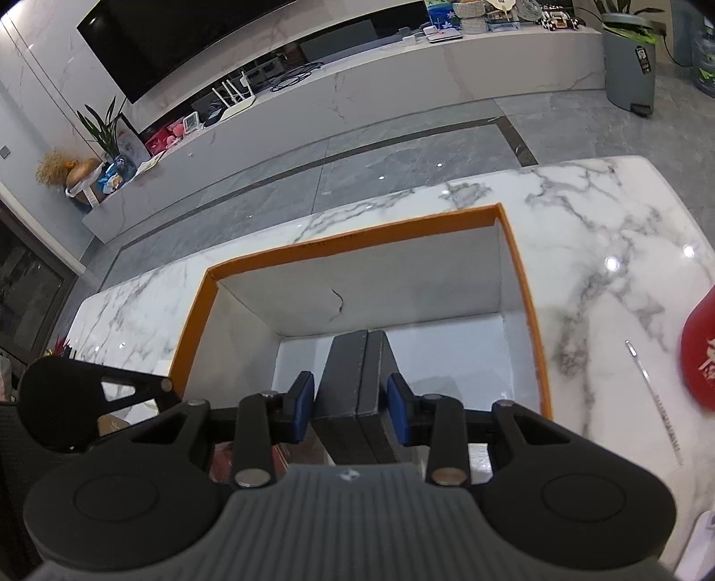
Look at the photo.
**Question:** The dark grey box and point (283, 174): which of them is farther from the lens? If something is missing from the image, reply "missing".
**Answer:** Point (283, 174).

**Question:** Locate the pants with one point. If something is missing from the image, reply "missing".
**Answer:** missing

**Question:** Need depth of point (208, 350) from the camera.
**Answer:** 220 mm.

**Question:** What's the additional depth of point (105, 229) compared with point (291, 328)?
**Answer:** 1703 mm.

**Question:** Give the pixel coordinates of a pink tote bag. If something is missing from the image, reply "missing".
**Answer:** missing

